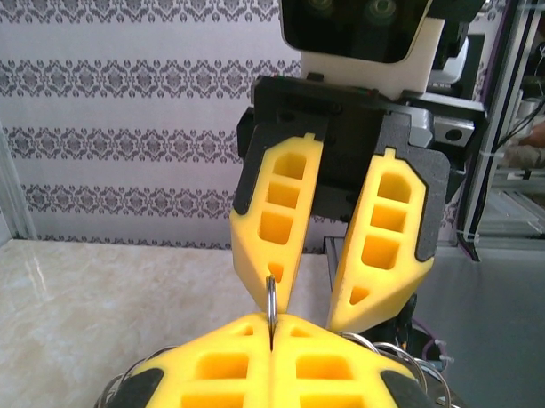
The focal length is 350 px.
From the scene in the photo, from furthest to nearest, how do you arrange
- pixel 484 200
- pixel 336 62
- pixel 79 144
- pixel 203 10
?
pixel 79 144, pixel 484 200, pixel 203 10, pixel 336 62

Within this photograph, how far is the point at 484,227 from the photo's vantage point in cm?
83.7

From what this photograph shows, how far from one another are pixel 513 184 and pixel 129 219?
1128 millimetres

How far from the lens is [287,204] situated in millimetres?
125

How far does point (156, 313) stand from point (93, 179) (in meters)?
0.39

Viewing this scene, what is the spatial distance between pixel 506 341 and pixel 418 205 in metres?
0.54

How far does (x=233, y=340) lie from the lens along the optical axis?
7.5 cm

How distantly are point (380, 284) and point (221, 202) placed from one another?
0.69m

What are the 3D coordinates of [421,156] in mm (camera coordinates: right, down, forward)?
(52, -17, 121)

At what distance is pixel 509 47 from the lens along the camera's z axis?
58.8 cm

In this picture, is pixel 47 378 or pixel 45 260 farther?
pixel 45 260

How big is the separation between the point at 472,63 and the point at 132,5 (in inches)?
22.43

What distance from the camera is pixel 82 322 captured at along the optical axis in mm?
547

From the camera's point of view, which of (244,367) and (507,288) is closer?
(244,367)

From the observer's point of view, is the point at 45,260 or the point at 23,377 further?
the point at 45,260

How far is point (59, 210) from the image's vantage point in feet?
2.70

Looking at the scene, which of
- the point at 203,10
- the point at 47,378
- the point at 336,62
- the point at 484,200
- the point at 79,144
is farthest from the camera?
the point at 79,144

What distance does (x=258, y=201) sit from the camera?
119 mm

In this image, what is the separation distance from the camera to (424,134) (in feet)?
0.41

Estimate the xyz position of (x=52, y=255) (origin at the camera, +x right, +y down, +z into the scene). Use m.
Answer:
(-0.461, 0.108, 0.719)

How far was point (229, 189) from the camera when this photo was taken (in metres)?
0.77

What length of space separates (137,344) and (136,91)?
475mm

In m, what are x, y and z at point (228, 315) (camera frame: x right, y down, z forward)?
(-0.072, 0.181, 0.566)
